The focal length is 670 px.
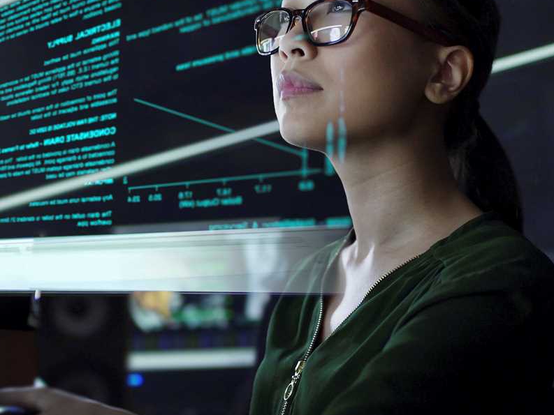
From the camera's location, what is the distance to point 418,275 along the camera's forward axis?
0.47 meters

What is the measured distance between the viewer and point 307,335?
571 millimetres

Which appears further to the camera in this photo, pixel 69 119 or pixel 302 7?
pixel 69 119

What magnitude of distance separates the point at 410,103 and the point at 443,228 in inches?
3.9

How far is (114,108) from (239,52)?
7.1 inches

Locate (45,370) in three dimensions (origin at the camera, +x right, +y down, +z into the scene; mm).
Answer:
(-274, 193, 784)

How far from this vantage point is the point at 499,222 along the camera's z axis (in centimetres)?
50

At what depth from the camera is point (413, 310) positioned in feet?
1.35

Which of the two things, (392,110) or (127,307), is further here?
(127,307)

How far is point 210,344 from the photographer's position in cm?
69

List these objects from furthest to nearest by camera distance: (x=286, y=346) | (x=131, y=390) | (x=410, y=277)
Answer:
(x=131, y=390), (x=286, y=346), (x=410, y=277)

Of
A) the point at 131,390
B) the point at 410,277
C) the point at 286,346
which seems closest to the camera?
the point at 410,277

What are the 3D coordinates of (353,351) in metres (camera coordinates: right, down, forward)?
(0.05, 0.10, 0.46)

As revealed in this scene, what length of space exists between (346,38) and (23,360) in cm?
55

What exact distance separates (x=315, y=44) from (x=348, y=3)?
0.04m

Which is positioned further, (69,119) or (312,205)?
(69,119)

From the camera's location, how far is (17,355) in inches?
31.6

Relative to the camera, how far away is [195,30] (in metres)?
0.68

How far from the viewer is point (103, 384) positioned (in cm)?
75

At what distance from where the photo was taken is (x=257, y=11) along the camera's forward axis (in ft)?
2.05

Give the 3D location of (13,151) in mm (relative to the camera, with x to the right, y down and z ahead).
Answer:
(-343, -73, 851)

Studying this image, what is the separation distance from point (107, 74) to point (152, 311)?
27cm

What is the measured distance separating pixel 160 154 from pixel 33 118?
0.24 m
